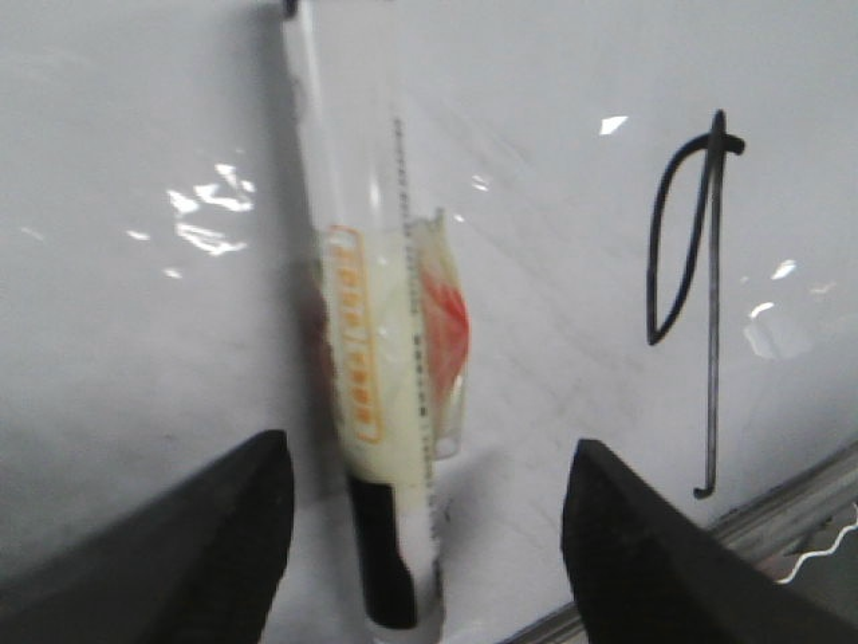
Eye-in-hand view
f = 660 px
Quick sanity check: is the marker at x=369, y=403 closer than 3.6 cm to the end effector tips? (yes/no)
yes
